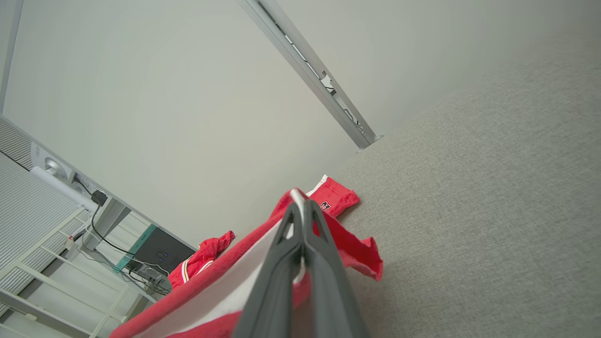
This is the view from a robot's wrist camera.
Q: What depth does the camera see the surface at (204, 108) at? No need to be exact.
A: That's 76 centimetres.
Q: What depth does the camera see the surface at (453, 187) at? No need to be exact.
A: That's 25 centimetres.
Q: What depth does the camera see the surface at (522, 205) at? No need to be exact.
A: That's 18 centimetres.
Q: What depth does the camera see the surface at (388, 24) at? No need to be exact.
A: That's 58 centimetres.
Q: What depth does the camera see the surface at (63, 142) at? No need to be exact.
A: That's 91 centimetres.
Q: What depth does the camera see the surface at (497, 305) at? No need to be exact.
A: That's 15 centimetres.
